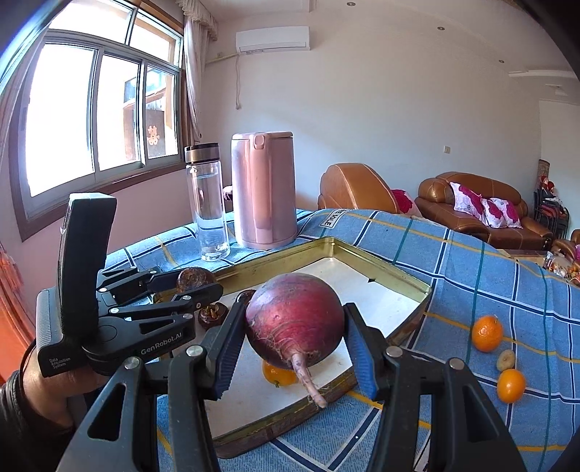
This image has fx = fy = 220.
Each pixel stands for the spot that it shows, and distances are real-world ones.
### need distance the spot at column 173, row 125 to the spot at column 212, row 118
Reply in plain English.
It comes to 57.4 cm.

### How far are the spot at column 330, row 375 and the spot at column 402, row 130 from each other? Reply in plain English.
They're about 268.4 cm apart.

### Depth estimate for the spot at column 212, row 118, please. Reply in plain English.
210.7 cm, roughly.

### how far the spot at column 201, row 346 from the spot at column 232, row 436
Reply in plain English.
About 8.1 cm.

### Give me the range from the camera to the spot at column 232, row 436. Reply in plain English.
It's roughly 9.9 cm from the lens.

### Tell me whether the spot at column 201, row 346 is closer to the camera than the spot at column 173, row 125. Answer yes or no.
yes

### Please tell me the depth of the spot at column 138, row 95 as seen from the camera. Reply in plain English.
I'd say 107.6 cm.

